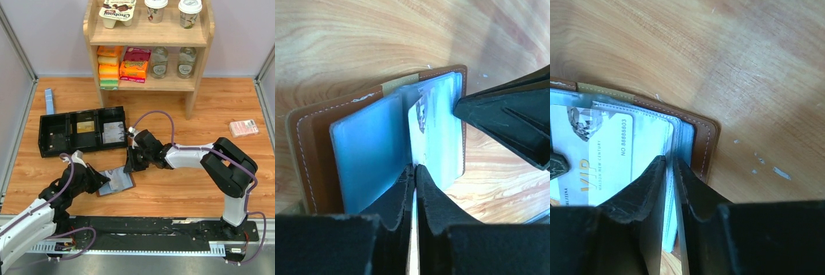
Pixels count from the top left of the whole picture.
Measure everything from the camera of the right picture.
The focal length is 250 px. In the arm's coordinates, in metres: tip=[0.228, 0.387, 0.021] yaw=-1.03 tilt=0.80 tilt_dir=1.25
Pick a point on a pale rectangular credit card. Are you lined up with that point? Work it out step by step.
Pale rectangular credit card: at (603, 151)
Where the gripper would land if it went straight down: (674, 156)
Gap right in the image ≈ -0.044 m
Gap up in the image ≈ 0.000 m
Image right, in the arm's axes = (cos(yaw), sin(yaw)) = (cos(-1.03), sin(-1.03)) = (0.515, -0.857)
Image up, in the arm's axes = (-sin(yaw), cos(yaw)) = (0.857, 0.515)
Move = gap right · image right + gap up · image up = -0.044 · (0.515, -0.857) + 0.000 · (0.857, 0.515) = (-0.023, 0.038) m
Goal = tip + move = (0.228, 0.387) + (-0.023, 0.038) = (0.205, 0.425) m
Distance to move = √((-0.023)² + 0.038²) = 0.044 m
Lined up (within 0.02 m)? 0.044 ≥ 0.02, so no
